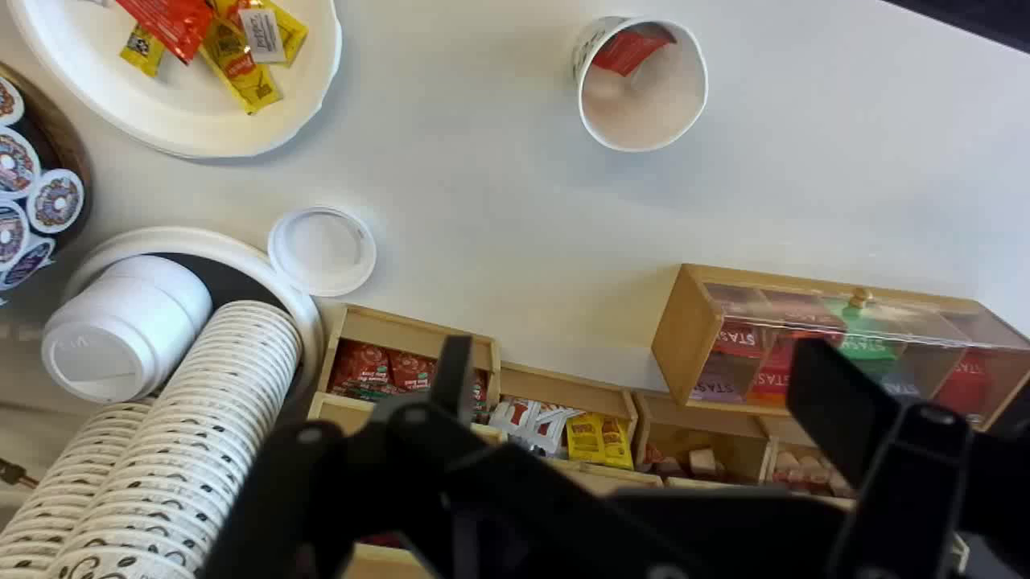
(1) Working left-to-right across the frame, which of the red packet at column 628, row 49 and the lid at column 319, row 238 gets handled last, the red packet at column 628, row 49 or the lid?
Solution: the red packet
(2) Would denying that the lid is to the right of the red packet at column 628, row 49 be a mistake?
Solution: no
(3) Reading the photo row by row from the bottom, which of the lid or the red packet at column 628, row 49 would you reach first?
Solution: the lid
